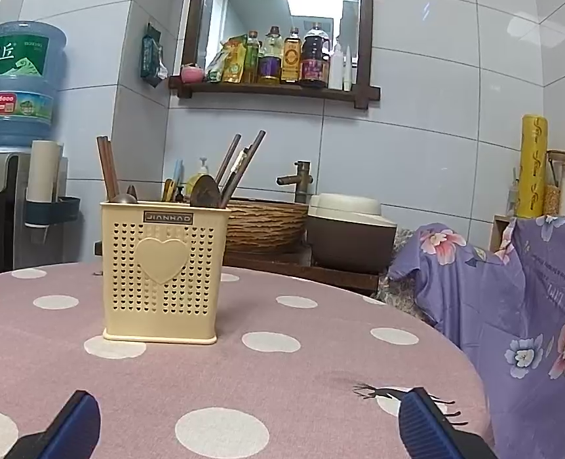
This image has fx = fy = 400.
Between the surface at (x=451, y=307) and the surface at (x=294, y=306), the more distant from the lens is the surface at (x=451, y=307).
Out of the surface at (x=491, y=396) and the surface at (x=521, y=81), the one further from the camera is the surface at (x=521, y=81).
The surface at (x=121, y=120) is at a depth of 116.0 cm.
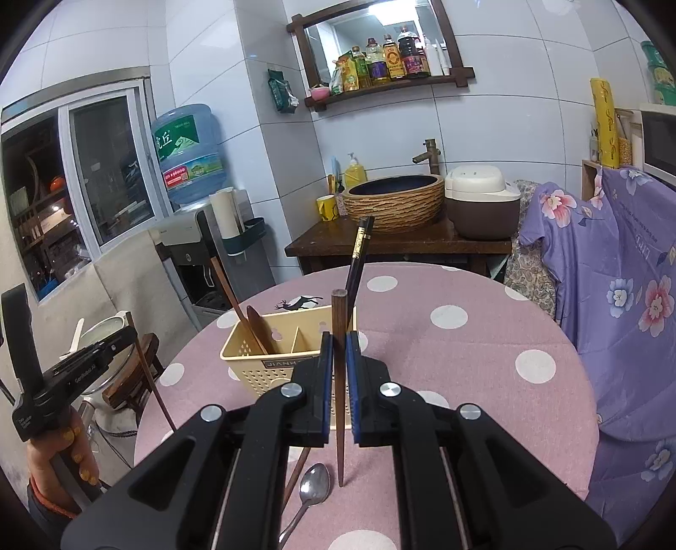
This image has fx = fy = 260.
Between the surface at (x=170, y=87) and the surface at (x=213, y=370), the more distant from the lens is the surface at (x=170, y=87).
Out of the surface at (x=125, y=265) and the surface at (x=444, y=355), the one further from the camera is the surface at (x=125, y=265).
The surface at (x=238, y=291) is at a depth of 98.0 cm.
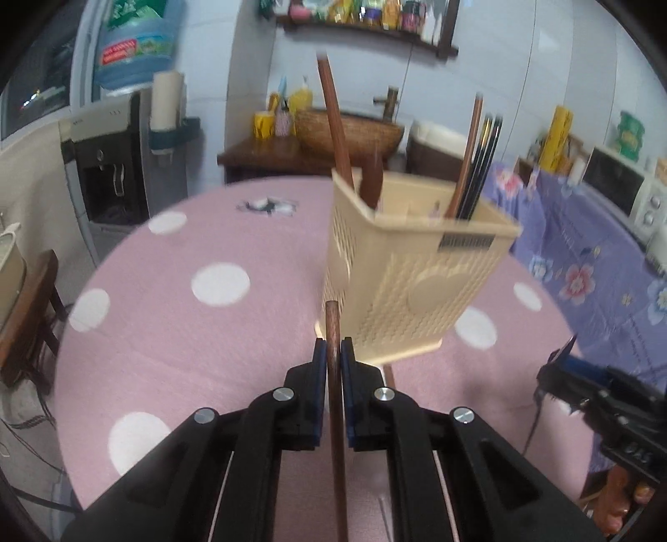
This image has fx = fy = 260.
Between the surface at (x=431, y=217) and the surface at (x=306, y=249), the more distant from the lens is the surface at (x=306, y=249).
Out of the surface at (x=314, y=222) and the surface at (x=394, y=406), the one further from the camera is the surface at (x=314, y=222).
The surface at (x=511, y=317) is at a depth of 31.6 cm.
